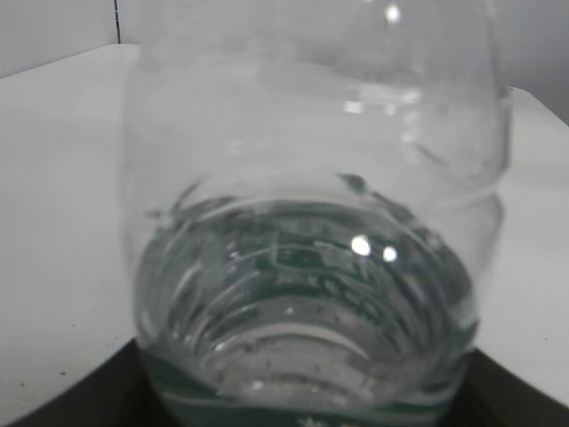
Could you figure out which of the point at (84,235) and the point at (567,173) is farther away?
the point at (567,173)
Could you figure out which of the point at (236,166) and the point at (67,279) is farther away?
the point at (236,166)
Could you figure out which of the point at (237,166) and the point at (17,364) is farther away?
the point at (237,166)
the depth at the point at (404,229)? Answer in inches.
about 10.4 inches
